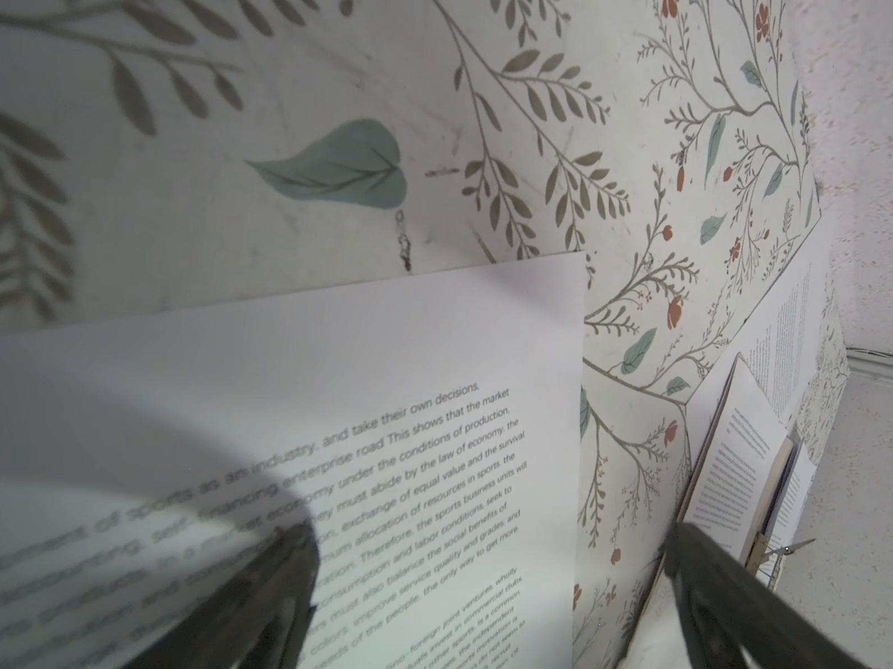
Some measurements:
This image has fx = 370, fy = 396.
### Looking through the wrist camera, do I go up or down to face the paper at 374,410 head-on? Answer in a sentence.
For pointing at the paper at 374,410, the required shift in the wrist image is up.

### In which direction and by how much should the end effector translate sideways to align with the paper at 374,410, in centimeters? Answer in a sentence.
The arm's lateral step to align the jaws with the paper at 374,410 is 3.3 centimeters left.

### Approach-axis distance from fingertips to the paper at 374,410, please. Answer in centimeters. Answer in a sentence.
In the gripper's forward direction, the gap from the tips to the paper at 374,410 measures 2.2 centimeters.

